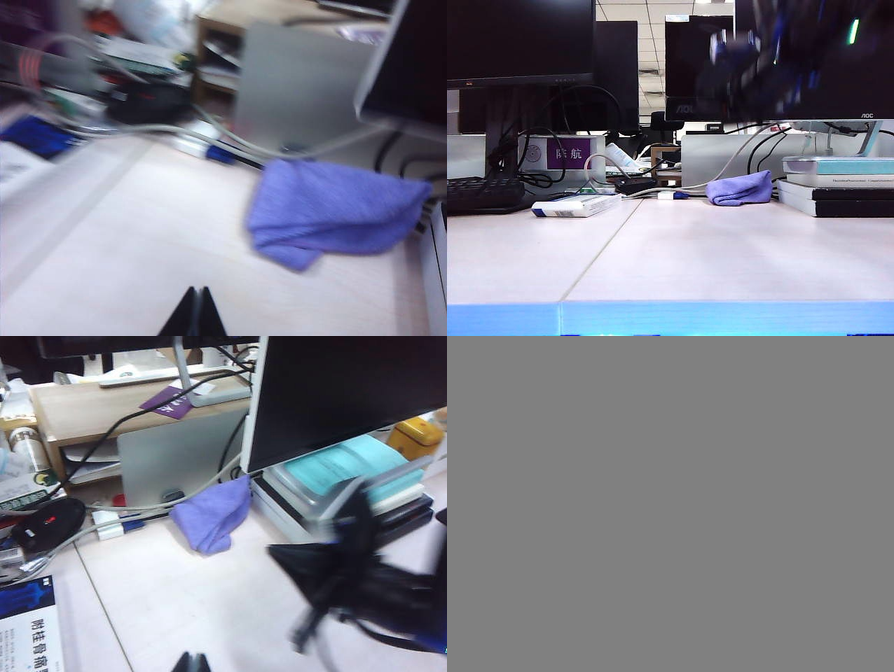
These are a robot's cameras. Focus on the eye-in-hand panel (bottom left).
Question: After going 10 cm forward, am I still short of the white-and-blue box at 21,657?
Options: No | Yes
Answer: Yes

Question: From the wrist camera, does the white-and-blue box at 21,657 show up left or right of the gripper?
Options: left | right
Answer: left

